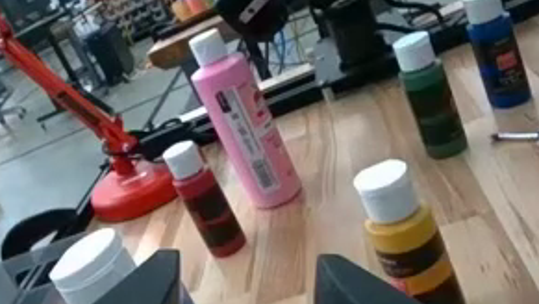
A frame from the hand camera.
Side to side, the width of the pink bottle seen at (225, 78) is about 4.6 cm.
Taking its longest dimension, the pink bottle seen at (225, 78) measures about 16.4 cm.
